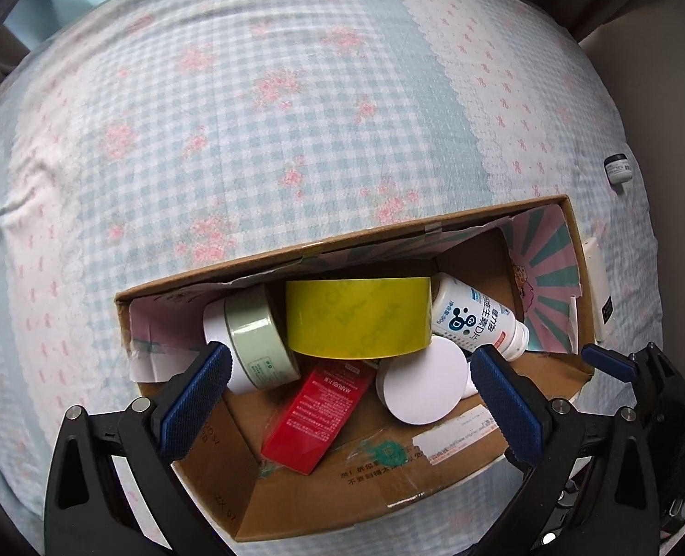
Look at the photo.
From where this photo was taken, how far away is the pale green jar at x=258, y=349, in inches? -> about 5.9 in
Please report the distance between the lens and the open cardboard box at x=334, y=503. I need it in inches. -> about 5.9 in
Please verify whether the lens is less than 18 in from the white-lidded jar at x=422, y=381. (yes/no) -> yes
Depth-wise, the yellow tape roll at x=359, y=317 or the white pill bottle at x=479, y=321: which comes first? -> the yellow tape roll
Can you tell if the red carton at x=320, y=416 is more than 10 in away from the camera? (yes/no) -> no
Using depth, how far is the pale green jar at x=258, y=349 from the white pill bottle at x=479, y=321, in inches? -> about 6.3 in
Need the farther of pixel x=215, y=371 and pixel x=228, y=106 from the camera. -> pixel x=228, y=106
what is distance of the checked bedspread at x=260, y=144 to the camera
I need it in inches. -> about 8.5 in
